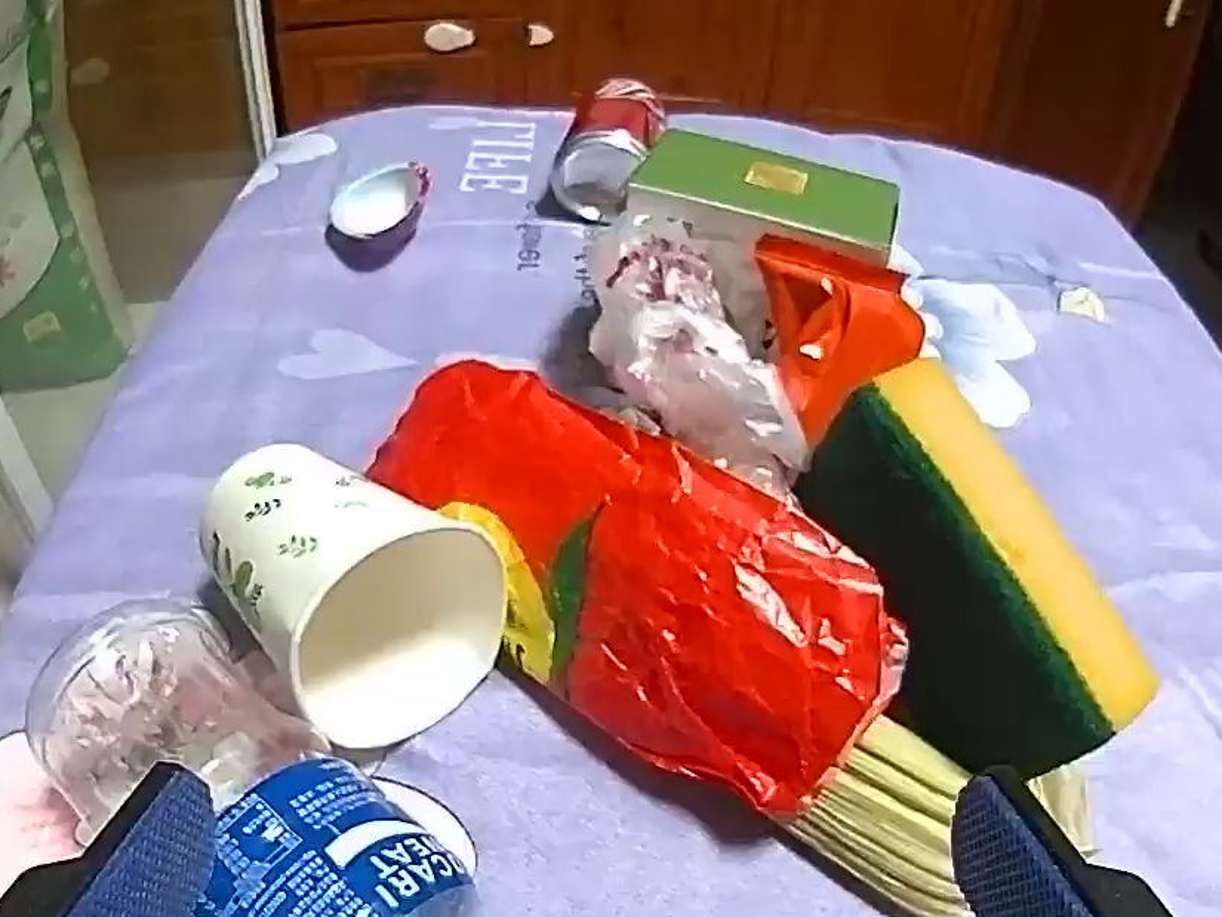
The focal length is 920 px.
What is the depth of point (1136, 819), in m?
0.26
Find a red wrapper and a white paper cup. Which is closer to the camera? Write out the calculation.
Red wrapper: at (692, 615), depth ~ 25.1 cm
White paper cup: at (379, 602), depth ~ 28.6 cm
Compare the depths: 25.1 < 28.6
Closer to the camera: red wrapper
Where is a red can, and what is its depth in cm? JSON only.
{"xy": [618, 120], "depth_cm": 47.0}
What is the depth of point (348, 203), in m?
0.48
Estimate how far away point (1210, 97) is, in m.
0.82
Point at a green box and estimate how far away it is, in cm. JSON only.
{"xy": [733, 188], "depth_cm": 32.6}
